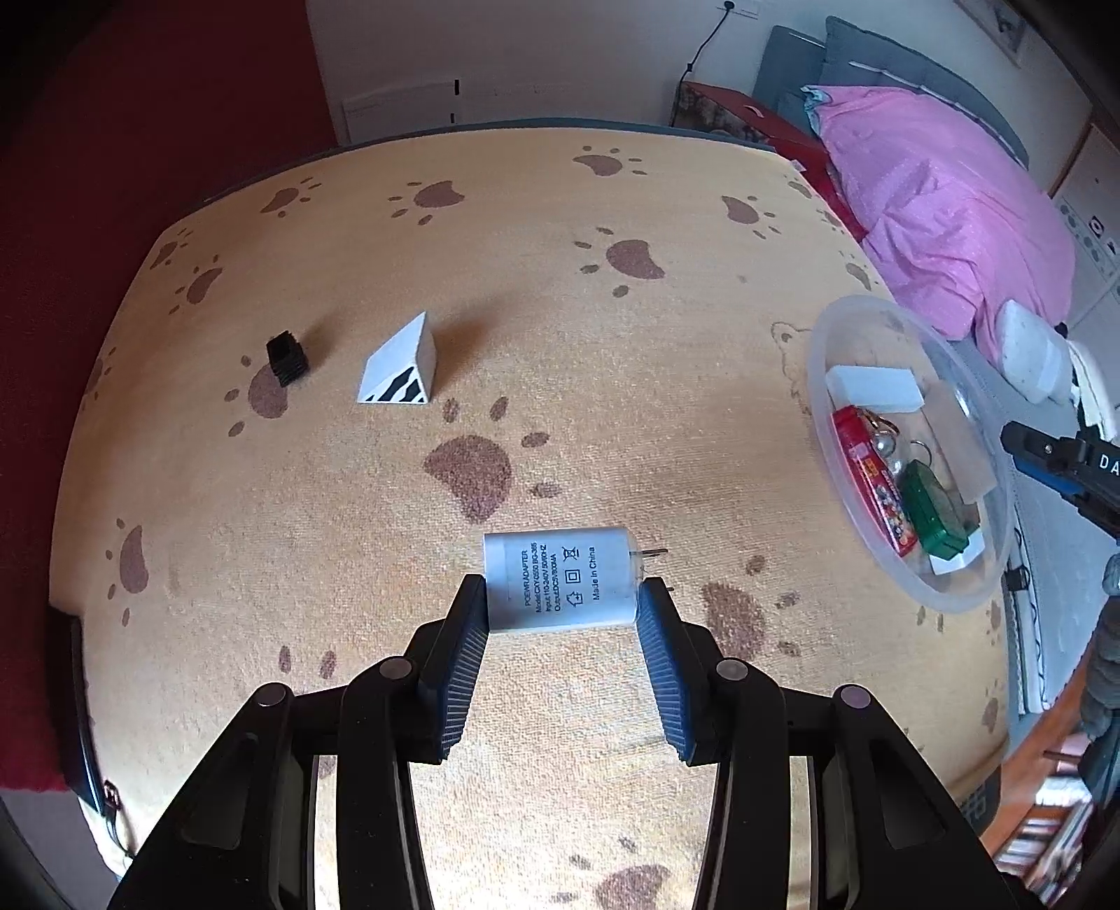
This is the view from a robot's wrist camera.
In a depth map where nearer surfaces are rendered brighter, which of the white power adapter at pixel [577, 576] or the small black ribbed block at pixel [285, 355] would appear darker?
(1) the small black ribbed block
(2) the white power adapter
(1) the small black ribbed block
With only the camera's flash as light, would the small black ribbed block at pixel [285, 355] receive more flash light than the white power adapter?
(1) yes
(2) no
(2) no
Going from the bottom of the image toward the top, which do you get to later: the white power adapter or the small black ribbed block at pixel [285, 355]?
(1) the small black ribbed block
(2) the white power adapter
(1) the small black ribbed block
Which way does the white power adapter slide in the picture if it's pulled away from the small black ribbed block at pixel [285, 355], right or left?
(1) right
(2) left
(1) right
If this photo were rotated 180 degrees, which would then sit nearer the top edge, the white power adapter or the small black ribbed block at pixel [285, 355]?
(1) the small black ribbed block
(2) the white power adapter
(2) the white power adapter
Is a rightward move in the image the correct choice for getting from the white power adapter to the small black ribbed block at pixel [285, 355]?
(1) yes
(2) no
(2) no
